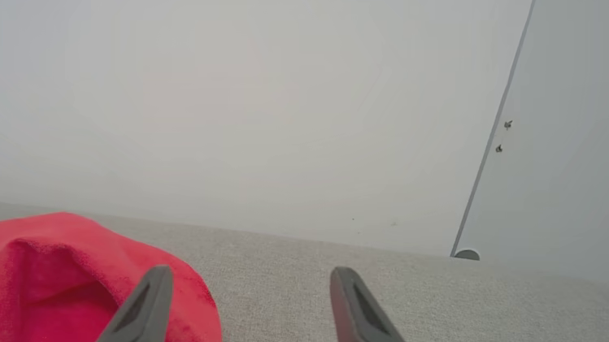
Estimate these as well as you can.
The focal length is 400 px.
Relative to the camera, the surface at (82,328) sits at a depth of 6 in.
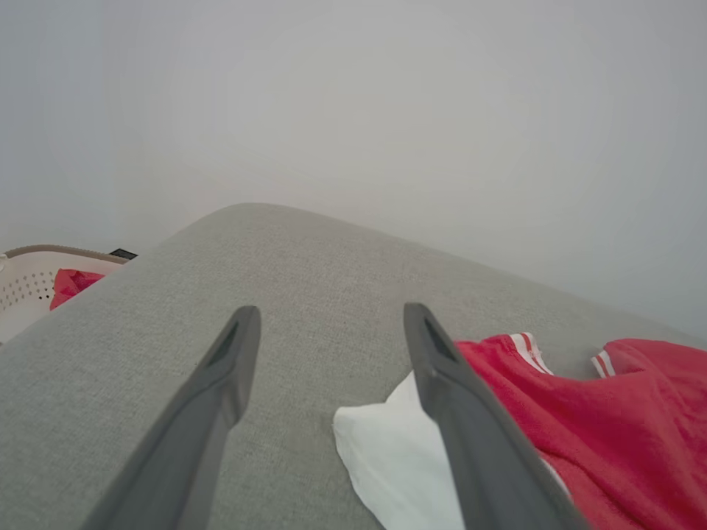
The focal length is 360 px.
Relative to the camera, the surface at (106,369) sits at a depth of 9 in.
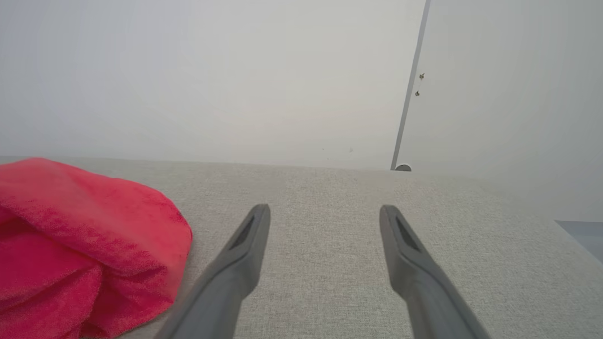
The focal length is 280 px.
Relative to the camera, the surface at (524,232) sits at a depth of 12 in.
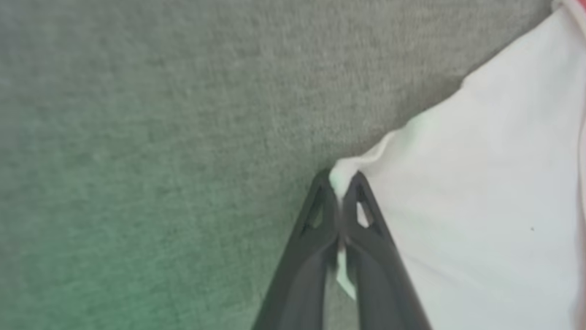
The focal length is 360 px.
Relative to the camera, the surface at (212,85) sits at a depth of 3 in.
